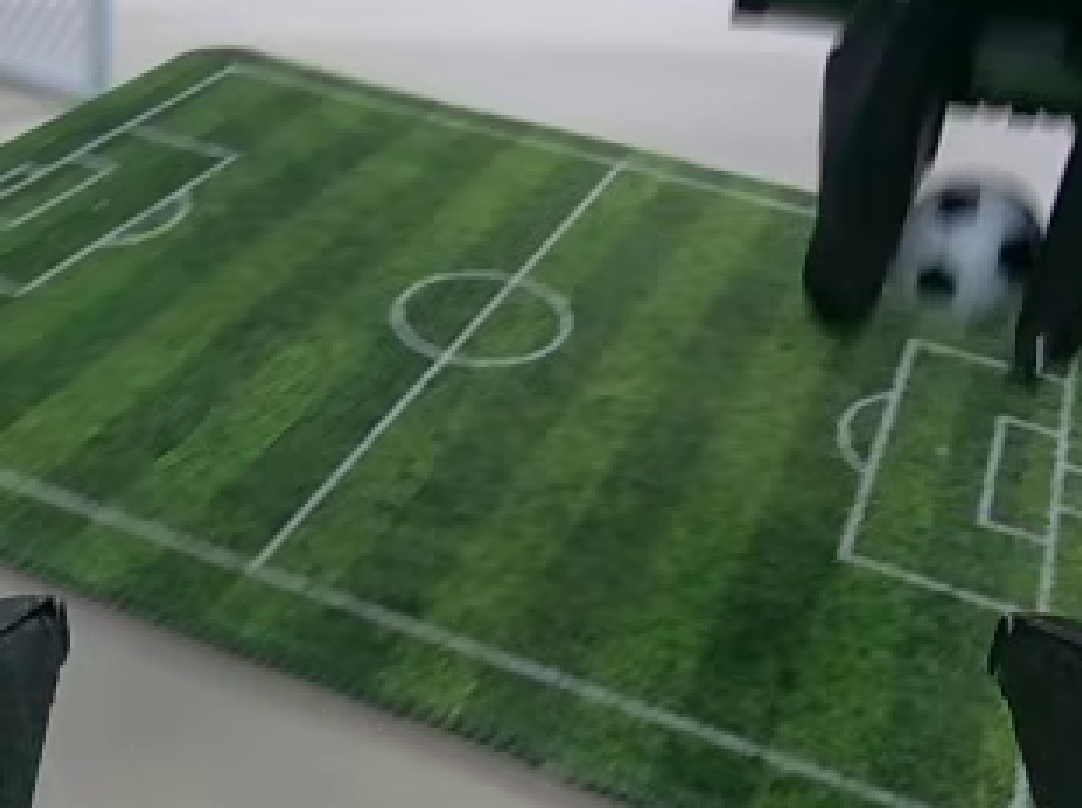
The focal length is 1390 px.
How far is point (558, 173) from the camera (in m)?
0.325
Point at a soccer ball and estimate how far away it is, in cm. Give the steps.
Position in the image: (968, 250)
Edge pixels: (947, 315), (991, 182)
Apparent span = sqrt((991 - 947)^2 + (315 - 182)^2) = 140 px
Actual span ≈ 2.1 cm
Depth = focal length * actual span / apparent span = 1390 * 2.1 / 140 = 20.9 cm
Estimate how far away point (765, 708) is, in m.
0.185
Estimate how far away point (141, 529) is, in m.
0.206
